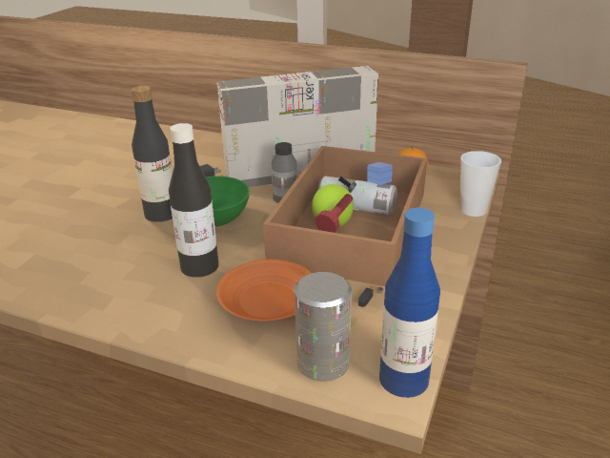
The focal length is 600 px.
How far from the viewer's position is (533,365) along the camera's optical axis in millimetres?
1798

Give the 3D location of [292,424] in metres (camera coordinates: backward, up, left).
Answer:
(-1.629, -0.528, 0.035)

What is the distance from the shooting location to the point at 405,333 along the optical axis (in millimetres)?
657

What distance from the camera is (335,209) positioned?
948mm

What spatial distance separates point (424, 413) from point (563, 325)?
1.446 meters

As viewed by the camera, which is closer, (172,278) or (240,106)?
(172,278)

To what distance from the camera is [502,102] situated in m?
1.277

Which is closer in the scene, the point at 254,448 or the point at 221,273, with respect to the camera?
the point at 221,273

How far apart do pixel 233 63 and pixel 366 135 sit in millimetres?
475

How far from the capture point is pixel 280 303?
85.3 centimetres

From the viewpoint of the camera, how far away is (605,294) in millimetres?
2082

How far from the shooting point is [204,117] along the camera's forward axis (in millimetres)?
1590

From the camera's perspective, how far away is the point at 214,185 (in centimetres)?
109.8

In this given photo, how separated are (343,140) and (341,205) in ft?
0.834

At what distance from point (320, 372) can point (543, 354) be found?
1.343 meters

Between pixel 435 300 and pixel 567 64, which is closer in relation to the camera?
pixel 435 300

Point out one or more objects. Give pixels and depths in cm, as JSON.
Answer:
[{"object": "bolt", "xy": [331, 218], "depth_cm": 91.8}, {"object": "bottle", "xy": [410, 311], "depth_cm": 64.0}]

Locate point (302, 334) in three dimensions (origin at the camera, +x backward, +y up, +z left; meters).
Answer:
(-0.700, -0.123, 0.003)
